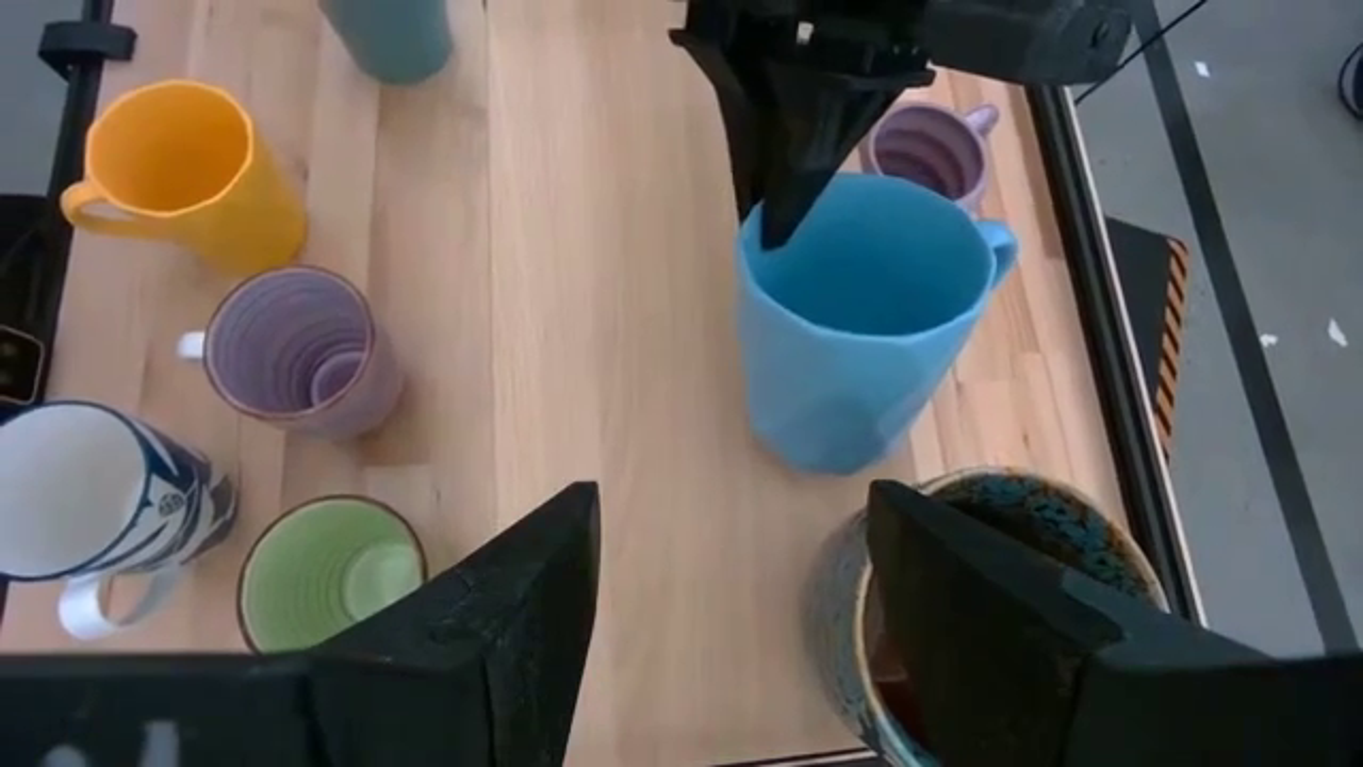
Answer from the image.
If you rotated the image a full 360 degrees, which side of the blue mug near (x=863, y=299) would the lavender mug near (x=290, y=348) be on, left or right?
left
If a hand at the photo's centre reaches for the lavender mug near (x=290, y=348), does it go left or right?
left
